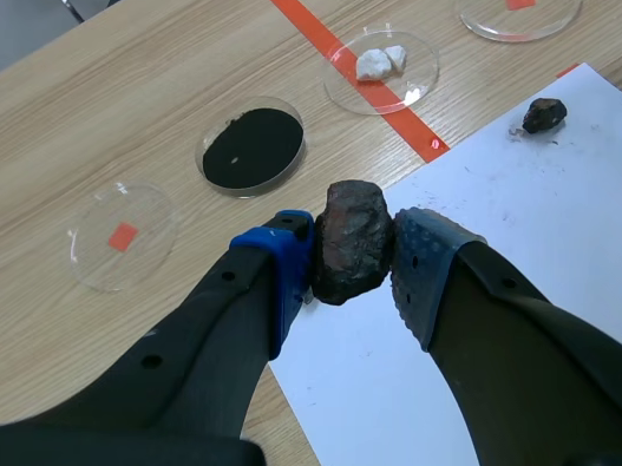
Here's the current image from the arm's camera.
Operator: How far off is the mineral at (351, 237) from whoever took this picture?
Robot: 13.9 cm.
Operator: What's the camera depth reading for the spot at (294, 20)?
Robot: 42.4 cm.
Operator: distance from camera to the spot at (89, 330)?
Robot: 32.2 cm.
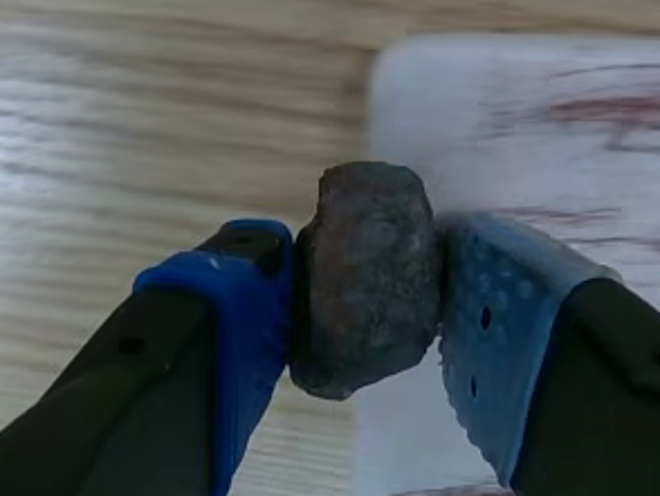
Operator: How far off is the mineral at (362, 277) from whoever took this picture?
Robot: 12.3 cm.
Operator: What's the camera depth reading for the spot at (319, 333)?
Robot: 12.6 cm.
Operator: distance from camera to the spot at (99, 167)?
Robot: 13.4 cm.
